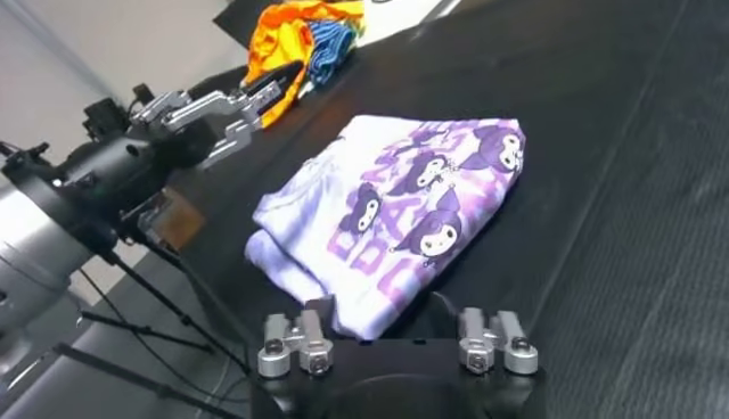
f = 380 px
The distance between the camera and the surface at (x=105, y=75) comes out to 2.76 metres.
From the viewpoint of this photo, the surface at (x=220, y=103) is 0.25 metres away.
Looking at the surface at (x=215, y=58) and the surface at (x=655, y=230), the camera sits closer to the surface at (x=655, y=230).
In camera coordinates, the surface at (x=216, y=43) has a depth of 3.21 metres.
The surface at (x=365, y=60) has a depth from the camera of 0.76 metres.
